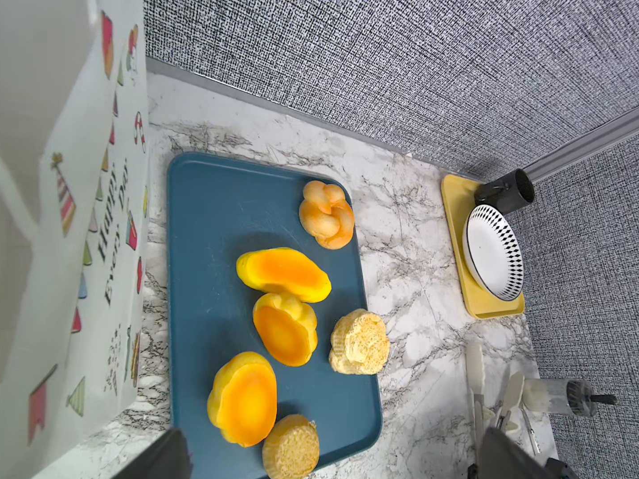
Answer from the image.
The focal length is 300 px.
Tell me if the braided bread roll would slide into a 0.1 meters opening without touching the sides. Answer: yes
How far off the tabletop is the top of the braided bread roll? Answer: 0.043 meters
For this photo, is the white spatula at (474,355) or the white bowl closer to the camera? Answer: the white spatula
